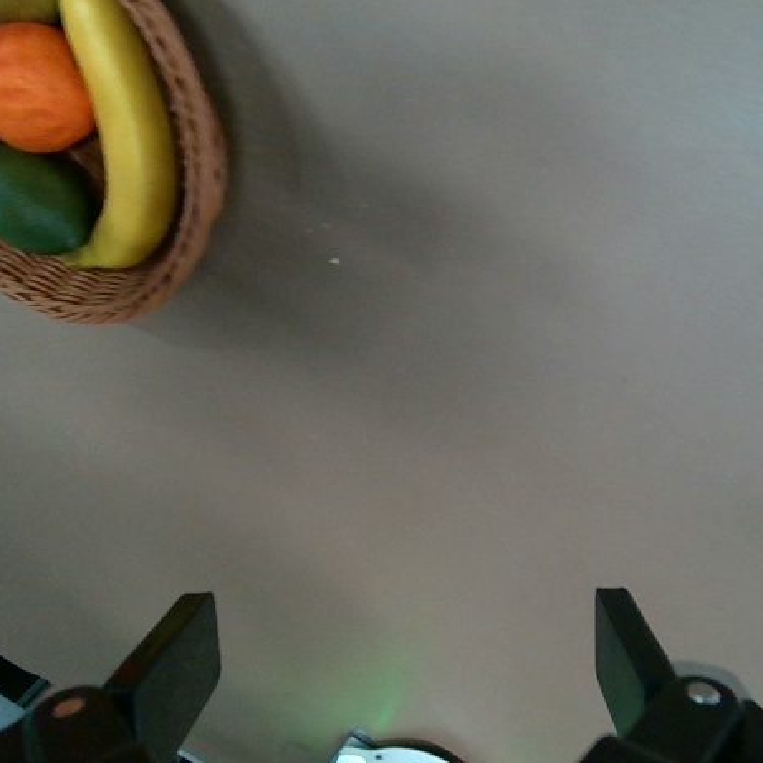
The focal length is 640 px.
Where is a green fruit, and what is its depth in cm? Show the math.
Location: (35, 199)
Endpoints: (23, 249), (39, 155)
Apparent size = sqrt((39 - 23)**2 + (249 - 155)**2) = 95 px
Actual size ~ 6.4 cm
Depth = focal length * actual size / apparent size = 640 * 6.4 / 95 = 43.1 cm
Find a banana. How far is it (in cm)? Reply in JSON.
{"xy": [108, 47], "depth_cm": 38.0}
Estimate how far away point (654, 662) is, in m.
0.115
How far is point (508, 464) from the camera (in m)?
0.486
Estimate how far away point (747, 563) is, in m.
0.473
